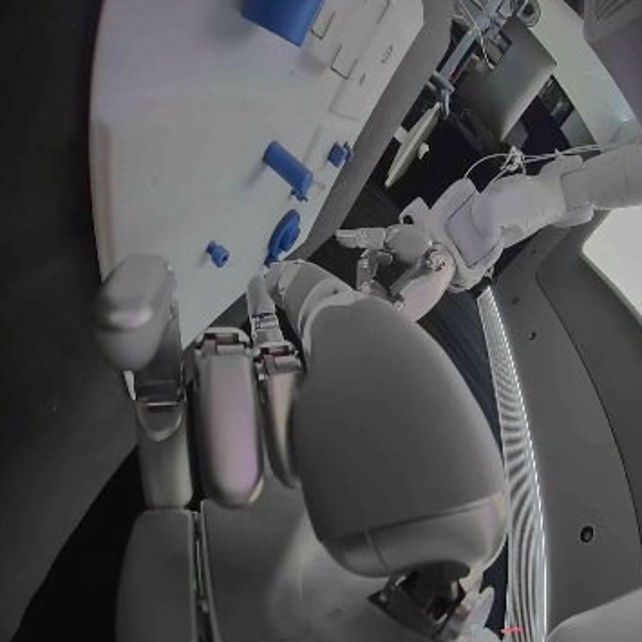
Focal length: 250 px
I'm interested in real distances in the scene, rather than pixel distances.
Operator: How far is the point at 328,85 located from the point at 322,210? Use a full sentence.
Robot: Between the point at 328,85 and the point at 322,210, the distance is 0.32 m.
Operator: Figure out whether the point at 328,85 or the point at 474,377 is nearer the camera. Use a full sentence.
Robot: Looking at the point at 474,377 and the point at 328,85, the camera sits closer to the point at 328,85.
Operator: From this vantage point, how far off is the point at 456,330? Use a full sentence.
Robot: From the viewpoint of this photo, the point at 456,330 is 1.95 m away.
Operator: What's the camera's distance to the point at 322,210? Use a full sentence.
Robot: The point at 322,210 lies at roughly 0.51 m from the camera.
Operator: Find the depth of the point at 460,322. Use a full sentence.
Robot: The z-distance from the camera to the point at 460,322 is 2.03 m.
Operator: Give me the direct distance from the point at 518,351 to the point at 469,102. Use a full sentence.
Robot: A string stretched from the point at 518,351 to the point at 469,102 would measure 1.57 m.
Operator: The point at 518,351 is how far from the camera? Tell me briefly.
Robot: The depth at the point at 518,351 is 1.63 m.
